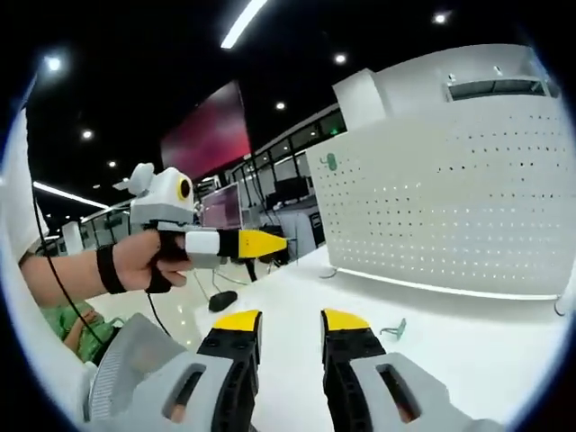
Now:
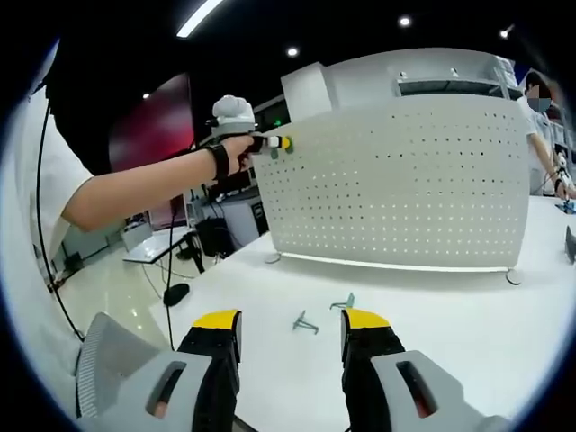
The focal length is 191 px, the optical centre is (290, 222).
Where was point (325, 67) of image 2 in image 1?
[375, 73]
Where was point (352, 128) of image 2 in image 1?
[403, 138]
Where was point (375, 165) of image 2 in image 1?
[426, 178]
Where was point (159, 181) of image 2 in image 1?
moved
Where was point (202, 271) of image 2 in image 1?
[253, 279]
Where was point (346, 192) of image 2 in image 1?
[399, 207]
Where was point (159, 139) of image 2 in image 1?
[215, 146]
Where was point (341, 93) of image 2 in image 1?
[393, 99]
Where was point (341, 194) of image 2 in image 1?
[394, 210]
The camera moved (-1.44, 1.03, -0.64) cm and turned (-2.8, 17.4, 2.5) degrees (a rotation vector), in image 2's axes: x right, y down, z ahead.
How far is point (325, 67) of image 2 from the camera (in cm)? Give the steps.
Same point in image 1: (375, 73)
Lens distortion: too large to triangulate
Depth by eye ≈ 219.9 cm
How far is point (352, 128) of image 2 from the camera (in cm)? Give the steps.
Same point in image 1: (403, 138)
Lens distortion: too large to triangulate
Depth by eye ≈ 34.1 cm
